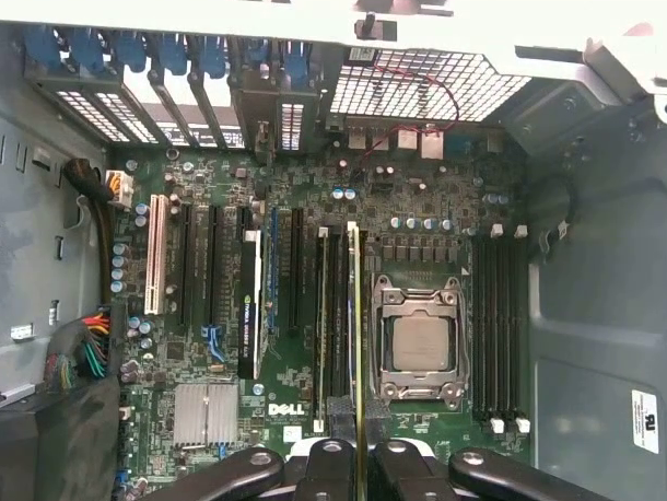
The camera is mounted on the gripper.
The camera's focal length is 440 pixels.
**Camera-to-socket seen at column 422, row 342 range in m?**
0.33

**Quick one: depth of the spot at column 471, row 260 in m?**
0.35

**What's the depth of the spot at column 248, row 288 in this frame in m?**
0.26

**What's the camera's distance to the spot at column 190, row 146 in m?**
0.32

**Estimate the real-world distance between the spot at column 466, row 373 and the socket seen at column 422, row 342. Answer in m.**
0.04

